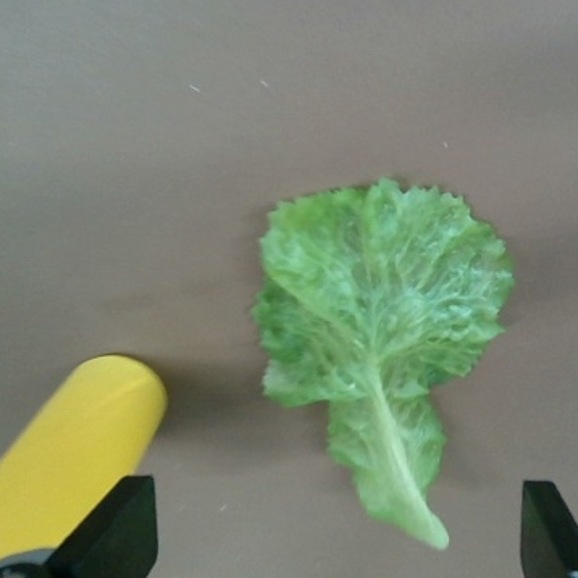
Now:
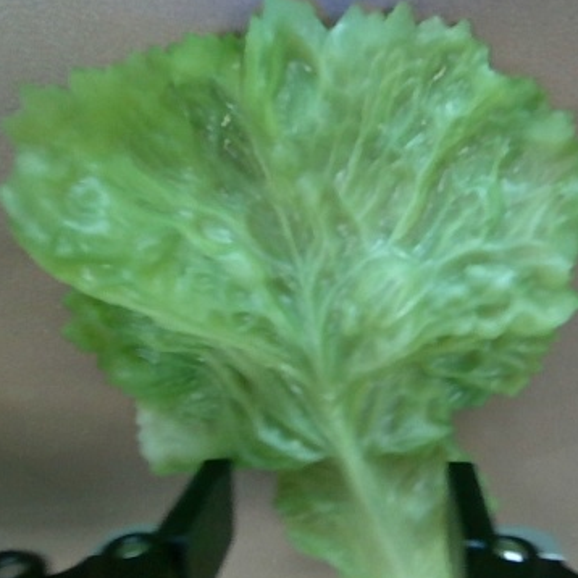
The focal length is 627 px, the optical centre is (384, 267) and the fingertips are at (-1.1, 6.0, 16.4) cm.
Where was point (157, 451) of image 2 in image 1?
[271, 391]
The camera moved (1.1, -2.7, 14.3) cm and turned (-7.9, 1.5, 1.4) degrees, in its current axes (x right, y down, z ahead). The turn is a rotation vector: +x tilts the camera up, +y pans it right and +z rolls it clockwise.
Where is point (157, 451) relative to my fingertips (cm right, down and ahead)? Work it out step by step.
In image 1: (271, 391)
Lens distortion: small
Without the rotation = (271, 391) rotated by (7.9, -1.5, -1.4) degrees = (258, 306)
Shift in y = 306 - 451 = -145 px
Pixels from centre = 306 - 267 = 39 px
Depth = (focal length * move down - pixels from centre * move ahead) / shift = (627 * (-2.7) - 39 * 14.3) / (-145) = (-1692.9 - 557.7) / (-145) = -2250.6 / (-145) = 15.5 cm
Right of the camera = (x - centre x) * depth / focal length = (157 - 384) * 15.5 / 627 = -5.6 cm
Down from the camera = (y - centre y) * depth / focal length = (451 - 267) * 15.5 / 627 = 4.5 cm
From the fingertips = (right, down, depth) - fingertips = (-5.6, 4.5, 15.5) - (-1.1, 6.0, 16.4) = (-4.5, -1.5, -0.9) cm
Is that point where the fingertips would close? maybe
